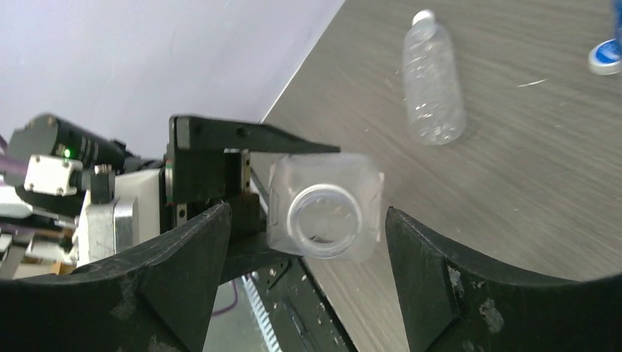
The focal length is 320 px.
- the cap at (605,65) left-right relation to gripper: right
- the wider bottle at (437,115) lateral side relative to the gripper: right
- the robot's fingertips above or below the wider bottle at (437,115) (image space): below
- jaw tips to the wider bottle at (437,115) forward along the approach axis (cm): 19.4
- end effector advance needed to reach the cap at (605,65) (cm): 19.2
